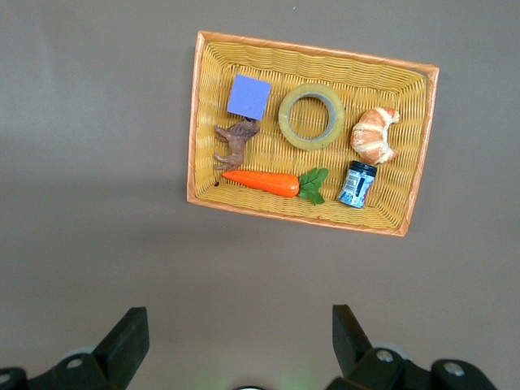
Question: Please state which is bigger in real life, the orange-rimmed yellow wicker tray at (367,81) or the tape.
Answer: orange-rimmed yellow wicker tray

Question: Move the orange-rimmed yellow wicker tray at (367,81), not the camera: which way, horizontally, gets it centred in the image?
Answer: left

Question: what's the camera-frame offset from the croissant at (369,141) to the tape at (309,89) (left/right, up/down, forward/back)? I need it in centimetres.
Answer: left: 10.3 / up: 8.5 / back: 1.1

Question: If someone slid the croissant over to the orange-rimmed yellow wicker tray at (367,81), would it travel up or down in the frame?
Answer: up

